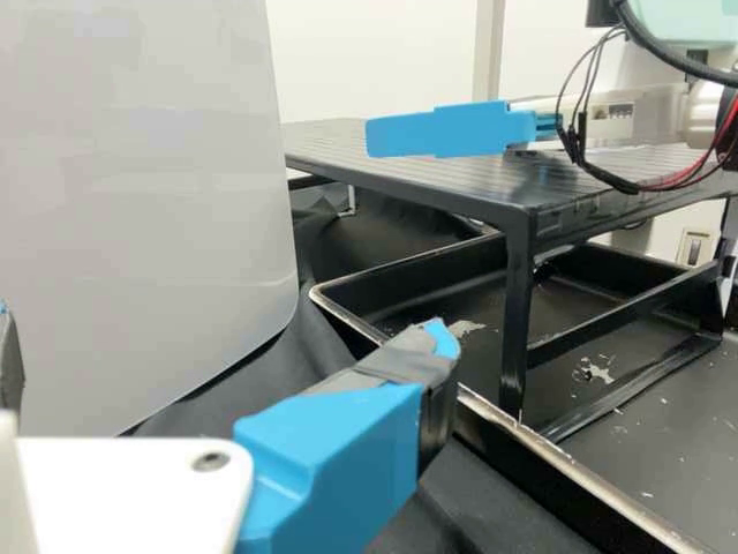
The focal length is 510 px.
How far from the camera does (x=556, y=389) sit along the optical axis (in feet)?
1.214

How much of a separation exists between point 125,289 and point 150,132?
0.316 feet

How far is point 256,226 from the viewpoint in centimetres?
40.3

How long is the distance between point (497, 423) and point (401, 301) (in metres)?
0.242

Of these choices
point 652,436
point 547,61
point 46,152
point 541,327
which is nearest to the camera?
point 46,152

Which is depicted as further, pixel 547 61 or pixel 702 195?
pixel 547 61

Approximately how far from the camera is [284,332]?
453 millimetres

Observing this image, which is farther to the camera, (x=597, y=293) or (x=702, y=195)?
(x=597, y=293)

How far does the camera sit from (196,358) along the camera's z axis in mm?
376

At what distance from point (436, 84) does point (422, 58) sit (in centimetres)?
5.3

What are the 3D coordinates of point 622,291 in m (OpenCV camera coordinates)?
(0.251, 0.012, 0.512)

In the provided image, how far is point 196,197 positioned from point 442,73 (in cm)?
74.3

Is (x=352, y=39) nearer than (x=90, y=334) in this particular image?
No

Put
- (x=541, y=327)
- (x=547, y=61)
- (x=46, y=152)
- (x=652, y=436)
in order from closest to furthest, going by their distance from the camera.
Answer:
(x=46, y=152) → (x=652, y=436) → (x=541, y=327) → (x=547, y=61)

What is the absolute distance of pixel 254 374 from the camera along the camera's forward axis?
0.401 m

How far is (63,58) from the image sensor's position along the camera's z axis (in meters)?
0.266

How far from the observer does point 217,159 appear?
36.0 centimetres

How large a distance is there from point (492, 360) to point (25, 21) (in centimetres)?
36.4

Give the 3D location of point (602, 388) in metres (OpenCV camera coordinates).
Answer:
(0.167, 0.077, 0.369)

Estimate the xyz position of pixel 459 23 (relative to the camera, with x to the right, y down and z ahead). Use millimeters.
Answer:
(165, -454, 928)

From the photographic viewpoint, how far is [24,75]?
25.3cm

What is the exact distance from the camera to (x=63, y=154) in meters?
0.275

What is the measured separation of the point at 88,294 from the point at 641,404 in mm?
358
